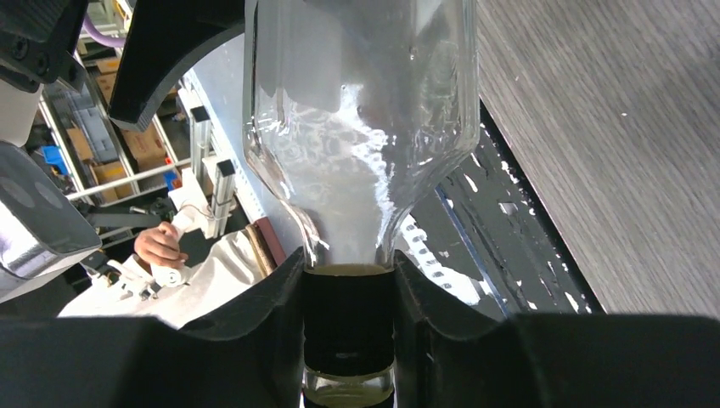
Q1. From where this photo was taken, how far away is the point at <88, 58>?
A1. 3342 millimeters

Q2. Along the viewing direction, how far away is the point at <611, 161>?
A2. 169 millimeters

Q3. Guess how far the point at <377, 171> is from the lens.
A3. 106 millimeters

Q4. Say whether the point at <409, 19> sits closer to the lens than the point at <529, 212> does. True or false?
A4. True

